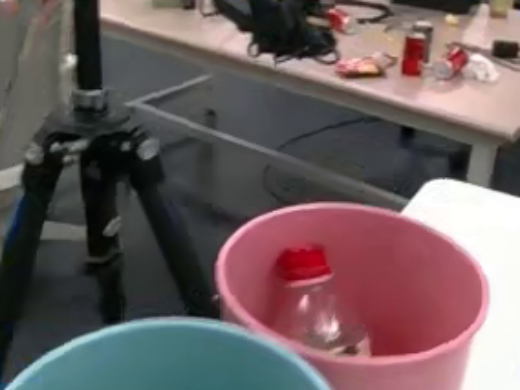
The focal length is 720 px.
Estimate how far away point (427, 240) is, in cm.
49.0
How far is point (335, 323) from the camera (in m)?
0.479
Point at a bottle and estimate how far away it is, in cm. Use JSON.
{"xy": [308, 304], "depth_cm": 48.4}
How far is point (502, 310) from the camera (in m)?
0.772
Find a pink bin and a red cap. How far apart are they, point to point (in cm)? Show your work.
Pink bin: pixel (422, 304), depth ≈ 49.9 cm
Red cap: pixel (299, 264), depth ≈ 49.0 cm
Offset in the image plane ≈ 9.1 cm
Depth offset = 49.9 - 49.0 = 0.9 cm
Straight-line distance = sqrt(offset in the image plane^2 + depth offset^2) = sqrt(9.1^2 + 0.9^2) = 9.1 cm
